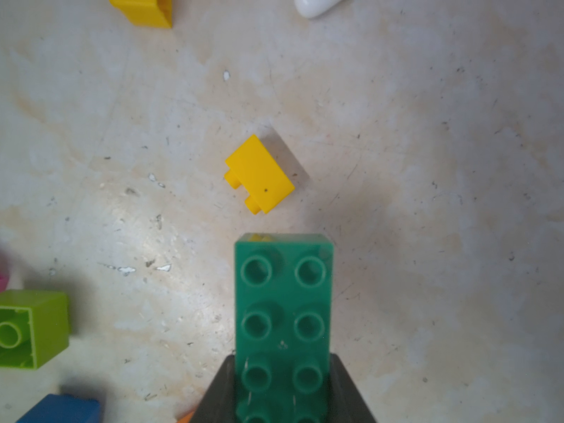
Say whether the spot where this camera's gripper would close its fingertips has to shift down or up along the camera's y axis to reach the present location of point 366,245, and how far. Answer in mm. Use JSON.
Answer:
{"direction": "up", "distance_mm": 37}

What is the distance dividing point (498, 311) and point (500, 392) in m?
0.05

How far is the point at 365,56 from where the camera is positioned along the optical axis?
127 millimetres

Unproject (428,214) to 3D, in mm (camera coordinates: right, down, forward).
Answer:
(83, 2, 134)

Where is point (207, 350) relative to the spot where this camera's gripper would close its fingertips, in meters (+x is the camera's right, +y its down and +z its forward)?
(-0.046, 0.023, 0.048)

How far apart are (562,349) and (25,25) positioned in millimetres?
345

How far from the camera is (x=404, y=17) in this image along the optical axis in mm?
125

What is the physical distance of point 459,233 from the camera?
0.14m

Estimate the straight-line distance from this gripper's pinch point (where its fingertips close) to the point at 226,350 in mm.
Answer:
63

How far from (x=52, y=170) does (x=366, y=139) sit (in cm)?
17.2

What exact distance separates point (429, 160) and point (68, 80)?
0.20 m

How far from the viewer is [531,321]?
0.456ft

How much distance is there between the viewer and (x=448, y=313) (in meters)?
0.14

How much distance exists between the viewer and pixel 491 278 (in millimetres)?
137

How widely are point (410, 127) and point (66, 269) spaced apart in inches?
8.16

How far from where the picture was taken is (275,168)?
0.12 m

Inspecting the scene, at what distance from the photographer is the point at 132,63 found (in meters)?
0.13

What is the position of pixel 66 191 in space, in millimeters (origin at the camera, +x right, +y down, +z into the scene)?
(-119, -10, 133)

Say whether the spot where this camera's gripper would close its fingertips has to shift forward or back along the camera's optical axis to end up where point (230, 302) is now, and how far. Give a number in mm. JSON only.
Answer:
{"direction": "forward", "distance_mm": 45}

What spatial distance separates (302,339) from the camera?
0.07 m

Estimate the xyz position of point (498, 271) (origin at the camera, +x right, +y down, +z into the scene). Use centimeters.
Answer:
(12.7, 3.3, 13.6)

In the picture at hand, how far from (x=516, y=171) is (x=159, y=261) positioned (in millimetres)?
206
